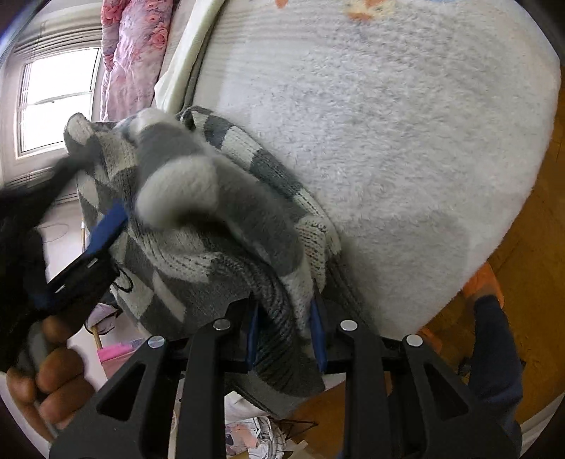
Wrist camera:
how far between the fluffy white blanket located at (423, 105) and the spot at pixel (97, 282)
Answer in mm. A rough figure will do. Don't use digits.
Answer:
two hundred seventy-six millimetres
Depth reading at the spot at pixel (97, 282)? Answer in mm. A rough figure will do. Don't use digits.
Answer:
one hundred twenty-five millimetres
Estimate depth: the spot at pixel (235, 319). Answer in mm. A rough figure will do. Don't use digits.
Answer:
eighty-eight millimetres
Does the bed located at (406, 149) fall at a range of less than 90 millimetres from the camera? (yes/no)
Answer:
no
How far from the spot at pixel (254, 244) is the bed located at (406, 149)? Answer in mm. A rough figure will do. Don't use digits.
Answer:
one hundred eighteen millimetres
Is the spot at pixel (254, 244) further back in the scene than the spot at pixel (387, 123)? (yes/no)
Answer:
no
